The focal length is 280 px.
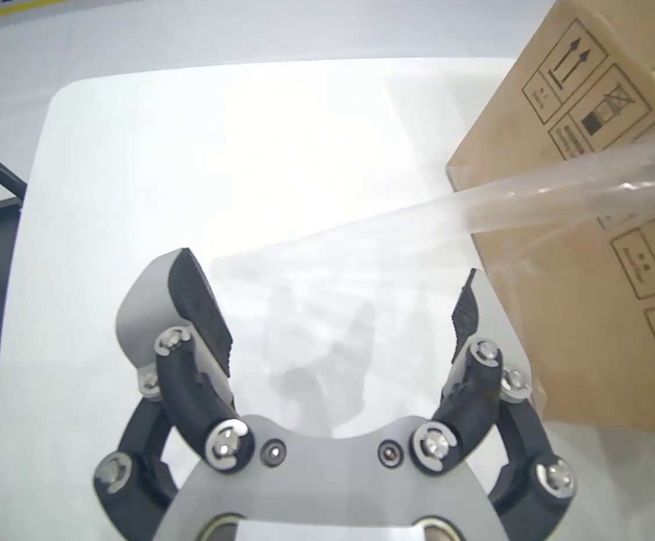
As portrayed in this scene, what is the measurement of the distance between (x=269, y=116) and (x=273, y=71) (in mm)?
73

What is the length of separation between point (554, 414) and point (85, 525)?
321mm

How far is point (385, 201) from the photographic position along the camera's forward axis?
258 millimetres

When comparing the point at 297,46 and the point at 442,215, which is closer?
the point at 442,215

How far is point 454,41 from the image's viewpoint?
1.453 m

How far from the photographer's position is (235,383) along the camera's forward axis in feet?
0.645

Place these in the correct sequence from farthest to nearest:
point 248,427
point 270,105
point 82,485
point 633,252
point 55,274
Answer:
point 270,105, point 55,274, point 82,485, point 633,252, point 248,427

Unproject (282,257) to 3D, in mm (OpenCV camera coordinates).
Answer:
(-37, -11, 231)

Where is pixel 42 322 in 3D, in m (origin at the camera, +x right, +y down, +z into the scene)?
(-0.208, 0.039, 0.195)

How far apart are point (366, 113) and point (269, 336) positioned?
254 millimetres

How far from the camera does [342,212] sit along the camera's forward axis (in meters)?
0.251

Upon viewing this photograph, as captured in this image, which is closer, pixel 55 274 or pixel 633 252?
pixel 633 252

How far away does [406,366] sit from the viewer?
0.695ft

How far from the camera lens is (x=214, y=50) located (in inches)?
47.78

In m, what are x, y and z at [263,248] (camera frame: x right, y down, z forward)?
(-0.053, -0.019, 0.232)

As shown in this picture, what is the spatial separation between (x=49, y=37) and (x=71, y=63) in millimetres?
266

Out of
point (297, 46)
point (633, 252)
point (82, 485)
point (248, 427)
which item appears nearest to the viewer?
point (248, 427)

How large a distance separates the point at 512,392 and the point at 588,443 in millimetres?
229

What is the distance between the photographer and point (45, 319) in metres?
0.196

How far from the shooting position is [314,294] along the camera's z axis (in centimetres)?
22.3

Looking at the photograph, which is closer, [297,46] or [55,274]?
[55,274]

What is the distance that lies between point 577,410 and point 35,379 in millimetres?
373

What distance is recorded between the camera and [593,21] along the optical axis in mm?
134
